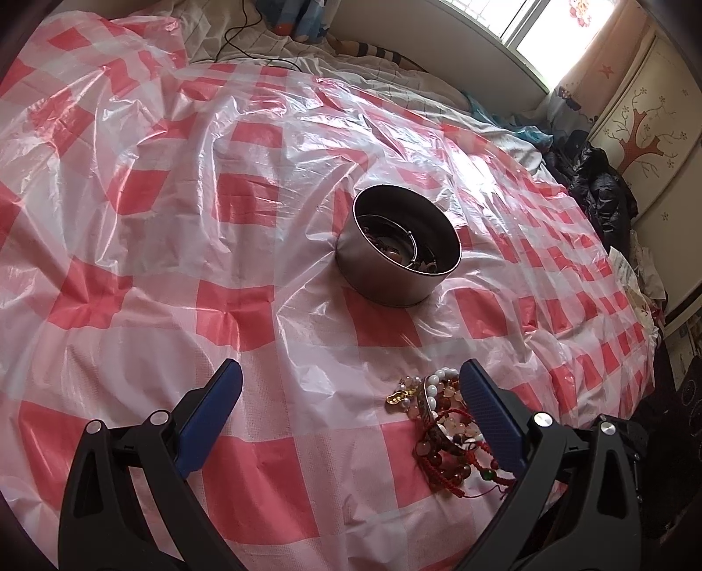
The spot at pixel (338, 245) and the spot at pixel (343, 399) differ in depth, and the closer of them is the spot at pixel (343, 399).
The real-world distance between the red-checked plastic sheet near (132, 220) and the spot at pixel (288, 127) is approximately 9 inches.
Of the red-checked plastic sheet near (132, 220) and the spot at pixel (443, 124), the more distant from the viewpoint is the spot at pixel (443, 124).
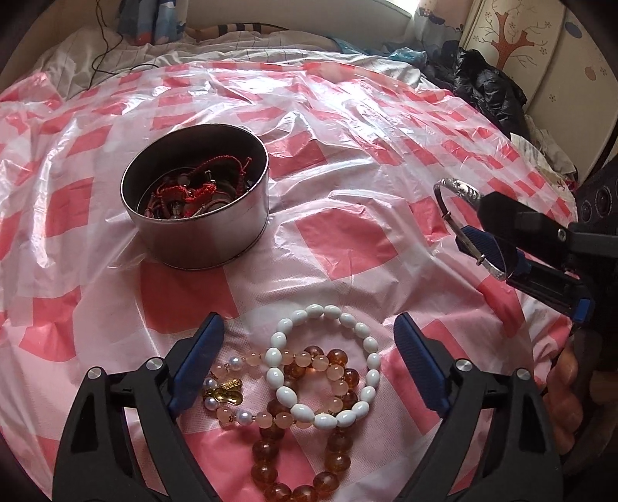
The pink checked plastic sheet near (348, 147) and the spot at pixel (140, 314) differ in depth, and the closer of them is the spot at pixel (140, 314).
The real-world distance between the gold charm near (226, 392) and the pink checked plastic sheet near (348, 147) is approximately 9 inches.
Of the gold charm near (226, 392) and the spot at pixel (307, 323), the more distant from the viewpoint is the spot at pixel (307, 323).
